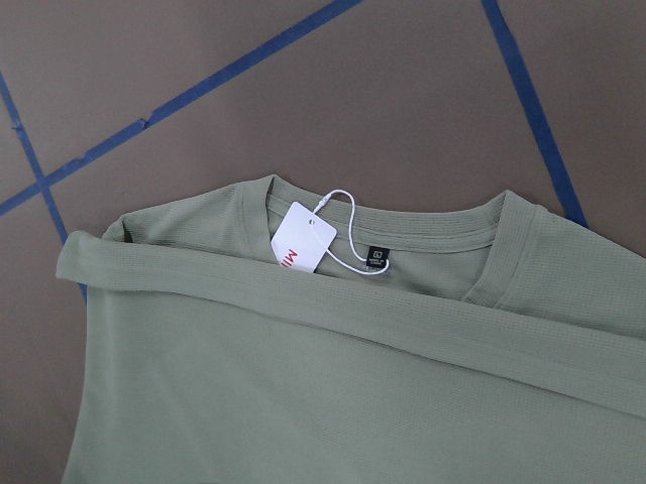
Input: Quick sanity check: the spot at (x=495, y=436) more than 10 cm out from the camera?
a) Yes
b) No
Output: a
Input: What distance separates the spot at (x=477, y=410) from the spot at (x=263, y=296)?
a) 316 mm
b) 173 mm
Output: b
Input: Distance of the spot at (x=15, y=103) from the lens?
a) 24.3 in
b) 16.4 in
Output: b
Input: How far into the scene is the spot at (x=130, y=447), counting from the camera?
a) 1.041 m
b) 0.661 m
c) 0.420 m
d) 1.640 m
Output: c
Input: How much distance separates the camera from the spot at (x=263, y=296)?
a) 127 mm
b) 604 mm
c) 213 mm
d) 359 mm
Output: d
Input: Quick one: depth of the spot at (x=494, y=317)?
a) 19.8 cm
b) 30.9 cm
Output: b
